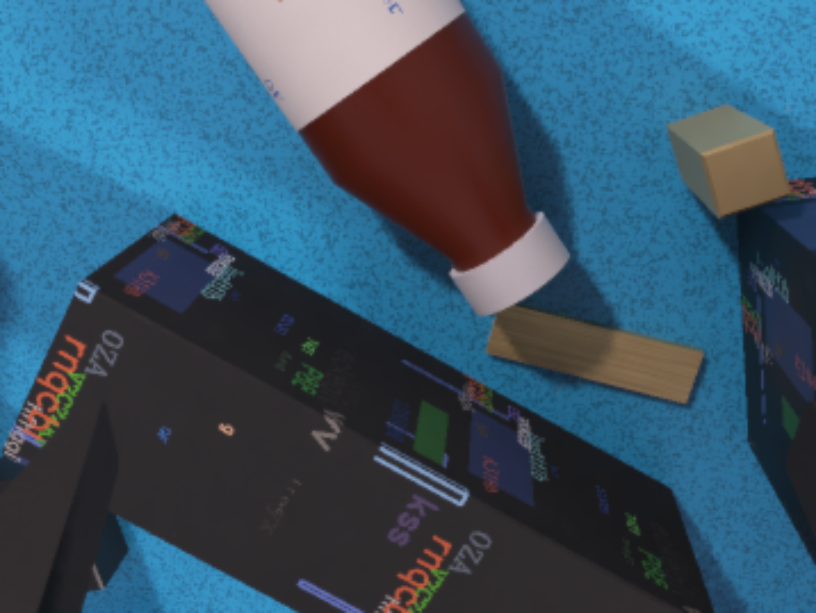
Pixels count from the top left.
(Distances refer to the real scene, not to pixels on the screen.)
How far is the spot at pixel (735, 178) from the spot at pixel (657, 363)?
approximately 3.2 in
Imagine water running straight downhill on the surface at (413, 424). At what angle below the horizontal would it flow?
approximately 90 deg
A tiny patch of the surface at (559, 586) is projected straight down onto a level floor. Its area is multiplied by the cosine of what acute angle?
approximately 0 deg
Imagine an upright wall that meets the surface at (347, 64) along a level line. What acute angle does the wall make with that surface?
approximately 86 deg
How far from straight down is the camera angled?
approximately 18 deg
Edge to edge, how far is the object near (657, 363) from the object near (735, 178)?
approximately 1.9 in
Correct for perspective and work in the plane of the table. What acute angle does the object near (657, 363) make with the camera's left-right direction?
approximately 14 deg
